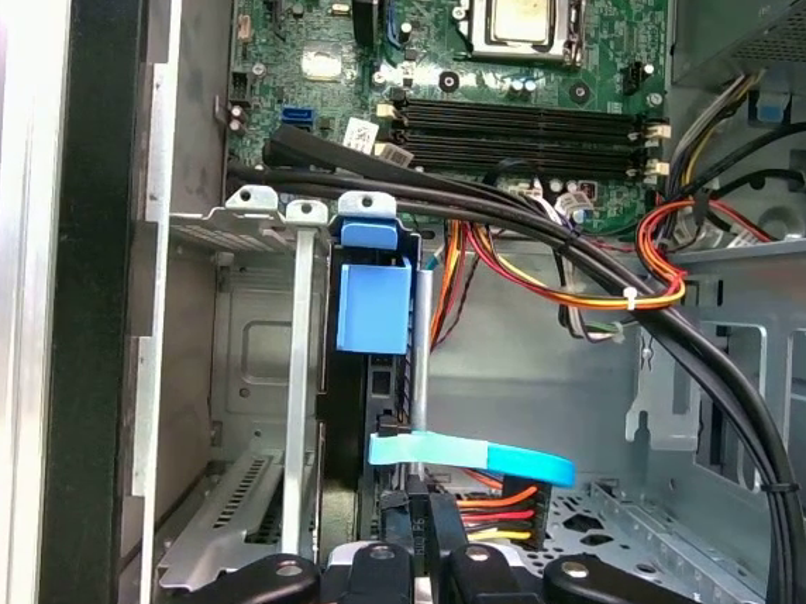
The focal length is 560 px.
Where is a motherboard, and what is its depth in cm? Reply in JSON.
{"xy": [460, 62], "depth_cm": 31.2}
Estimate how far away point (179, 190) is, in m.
0.235
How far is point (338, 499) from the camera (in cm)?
17.1
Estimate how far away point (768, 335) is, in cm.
22.9
